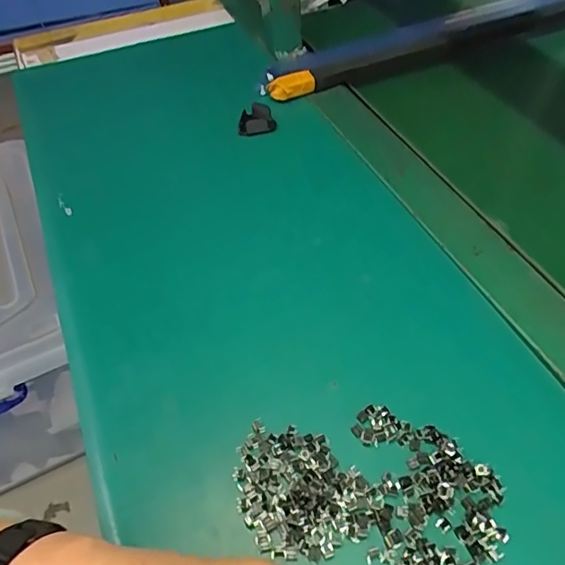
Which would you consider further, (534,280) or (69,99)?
(69,99)

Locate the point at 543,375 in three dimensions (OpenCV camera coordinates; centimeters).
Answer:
(17.8, 6.3, 35.1)

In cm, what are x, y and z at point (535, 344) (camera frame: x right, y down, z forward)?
(17.8, 4.4, 36.2)

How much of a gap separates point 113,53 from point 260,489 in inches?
24.14

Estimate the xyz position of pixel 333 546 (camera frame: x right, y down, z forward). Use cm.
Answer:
(2.8, 14.6, 28.5)

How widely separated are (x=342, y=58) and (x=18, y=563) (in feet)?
1.799

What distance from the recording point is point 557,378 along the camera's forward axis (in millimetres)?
346

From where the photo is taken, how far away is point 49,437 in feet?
3.222

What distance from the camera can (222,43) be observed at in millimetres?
769

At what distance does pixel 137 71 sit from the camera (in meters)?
0.764

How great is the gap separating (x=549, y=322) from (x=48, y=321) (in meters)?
0.740

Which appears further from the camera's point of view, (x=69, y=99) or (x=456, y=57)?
(x=69, y=99)

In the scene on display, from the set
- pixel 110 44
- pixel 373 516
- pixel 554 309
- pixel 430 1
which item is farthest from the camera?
pixel 430 1

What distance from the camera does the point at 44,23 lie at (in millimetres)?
720

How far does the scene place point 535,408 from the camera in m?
0.350

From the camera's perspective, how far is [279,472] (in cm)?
31.2

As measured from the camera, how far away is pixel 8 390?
78.7cm

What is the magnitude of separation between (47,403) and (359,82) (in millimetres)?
799

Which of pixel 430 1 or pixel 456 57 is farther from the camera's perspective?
pixel 430 1

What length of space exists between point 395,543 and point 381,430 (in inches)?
2.55

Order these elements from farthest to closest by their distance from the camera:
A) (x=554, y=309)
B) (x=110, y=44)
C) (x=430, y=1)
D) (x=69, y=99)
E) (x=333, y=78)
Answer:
(x=430, y=1)
(x=69, y=99)
(x=110, y=44)
(x=333, y=78)
(x=554, y=309)

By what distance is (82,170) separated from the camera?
3.121ft

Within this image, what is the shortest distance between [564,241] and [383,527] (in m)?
0.288
